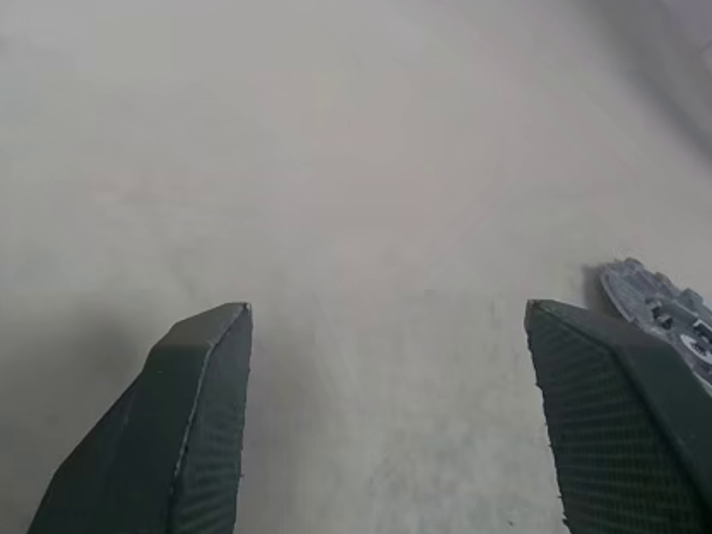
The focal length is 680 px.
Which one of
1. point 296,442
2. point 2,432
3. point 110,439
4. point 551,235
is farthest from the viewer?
point 551,235

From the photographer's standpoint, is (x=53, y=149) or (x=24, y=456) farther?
(x=53, y=149)

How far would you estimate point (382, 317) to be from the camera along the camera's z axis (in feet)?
0.52

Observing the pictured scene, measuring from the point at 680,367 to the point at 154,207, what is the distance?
97 mm

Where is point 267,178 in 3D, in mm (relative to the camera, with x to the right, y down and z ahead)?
(-21, -21, 161)

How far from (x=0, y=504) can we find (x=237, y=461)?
33 mm

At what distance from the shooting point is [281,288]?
0.14 meters

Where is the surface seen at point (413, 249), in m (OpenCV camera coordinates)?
(0.015, -0.005, 0.184)

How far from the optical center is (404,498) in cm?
13.3

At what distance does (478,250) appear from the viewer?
8.12 inches

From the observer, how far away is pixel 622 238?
280 mm

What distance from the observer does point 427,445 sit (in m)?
0.14

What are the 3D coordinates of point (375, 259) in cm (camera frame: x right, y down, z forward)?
(0.5, -0.2, 17.1)

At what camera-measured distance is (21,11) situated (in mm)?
139

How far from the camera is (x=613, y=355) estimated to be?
0.08 metres

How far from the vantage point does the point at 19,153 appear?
11.9 centimetres

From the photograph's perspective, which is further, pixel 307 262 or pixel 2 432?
pixel 307 262

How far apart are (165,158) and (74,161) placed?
0.02 metres

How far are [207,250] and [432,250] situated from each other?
0.244ft

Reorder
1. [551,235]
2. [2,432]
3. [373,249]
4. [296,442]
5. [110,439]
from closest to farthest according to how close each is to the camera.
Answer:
[110,439] → [2,432] → [296,442] → [373,249] → [551,235]

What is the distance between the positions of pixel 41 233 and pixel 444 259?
111 mm

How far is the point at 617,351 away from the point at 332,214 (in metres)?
0.10

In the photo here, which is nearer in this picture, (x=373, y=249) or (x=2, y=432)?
(x=2, y=432)
